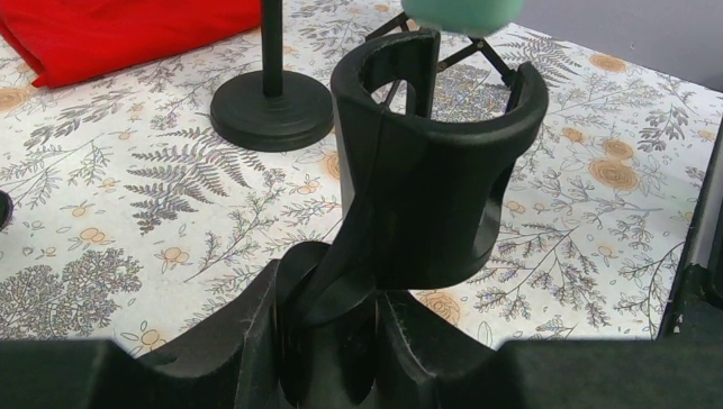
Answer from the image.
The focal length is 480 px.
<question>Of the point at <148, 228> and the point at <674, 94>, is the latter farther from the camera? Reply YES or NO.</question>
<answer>YES</answer>
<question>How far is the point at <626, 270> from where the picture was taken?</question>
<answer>about 33.8 centimeters</answer>
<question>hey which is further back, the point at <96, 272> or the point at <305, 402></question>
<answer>the point at <96, 272></answer>
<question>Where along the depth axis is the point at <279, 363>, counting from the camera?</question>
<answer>about 10.8 centimeters</answer>
